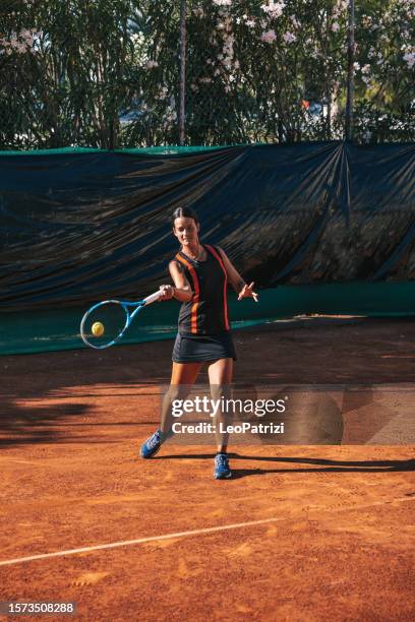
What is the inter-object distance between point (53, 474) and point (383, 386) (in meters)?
4.15

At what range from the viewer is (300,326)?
14266 mm

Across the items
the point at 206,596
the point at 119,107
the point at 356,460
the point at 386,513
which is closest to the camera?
the point at 206,596

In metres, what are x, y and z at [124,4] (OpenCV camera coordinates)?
(-1.02, -3.76, 13.16)

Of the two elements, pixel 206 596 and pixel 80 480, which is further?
pixel 80 480

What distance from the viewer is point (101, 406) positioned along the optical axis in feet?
31.7

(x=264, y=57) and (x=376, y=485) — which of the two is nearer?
(x=376, y=485)

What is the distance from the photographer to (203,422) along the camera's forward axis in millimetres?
9023

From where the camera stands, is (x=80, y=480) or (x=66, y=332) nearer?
(x=80, y=480)

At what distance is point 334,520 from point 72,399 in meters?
4.09

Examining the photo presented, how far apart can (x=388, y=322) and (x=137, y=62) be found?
4834 millimetres

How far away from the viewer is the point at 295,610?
16.7ft

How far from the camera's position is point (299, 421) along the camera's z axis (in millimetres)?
8984

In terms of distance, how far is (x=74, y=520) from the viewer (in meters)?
6.39

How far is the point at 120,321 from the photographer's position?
12555 mm

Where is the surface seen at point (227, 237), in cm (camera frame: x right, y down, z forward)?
(25, -92, 1335)

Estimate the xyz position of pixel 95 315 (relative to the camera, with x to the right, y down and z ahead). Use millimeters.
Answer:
(-1303, 53, 12438)

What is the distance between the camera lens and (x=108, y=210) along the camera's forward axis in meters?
12.5

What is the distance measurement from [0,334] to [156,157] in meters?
2.79

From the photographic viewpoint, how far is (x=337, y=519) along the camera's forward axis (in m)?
6.40

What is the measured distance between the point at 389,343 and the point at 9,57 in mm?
5695

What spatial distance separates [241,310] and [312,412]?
4695 millimetres

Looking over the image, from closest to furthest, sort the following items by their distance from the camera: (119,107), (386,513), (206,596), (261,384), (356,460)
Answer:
(206,596), (386,513), (356,460), (261,384), (119,107)
